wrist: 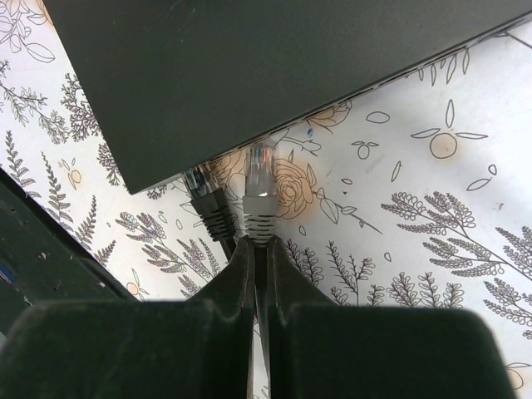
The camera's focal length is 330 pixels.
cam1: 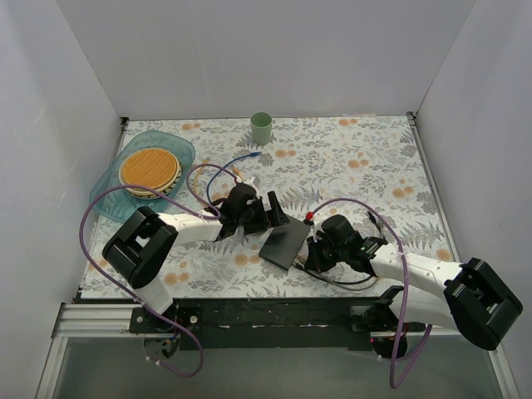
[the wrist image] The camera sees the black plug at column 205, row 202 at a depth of 147 mm.
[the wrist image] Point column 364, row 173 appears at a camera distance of 131 mm.
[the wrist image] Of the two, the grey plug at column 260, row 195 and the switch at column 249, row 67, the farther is the grey plug.
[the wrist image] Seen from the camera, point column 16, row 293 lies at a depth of 237 mm.
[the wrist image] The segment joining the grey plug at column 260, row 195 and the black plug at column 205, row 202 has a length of 26 mm.
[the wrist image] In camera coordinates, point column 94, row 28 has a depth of 127 mm.
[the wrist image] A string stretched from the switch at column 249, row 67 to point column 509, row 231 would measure 110 mm.
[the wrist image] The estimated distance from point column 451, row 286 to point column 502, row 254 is 22 mm.
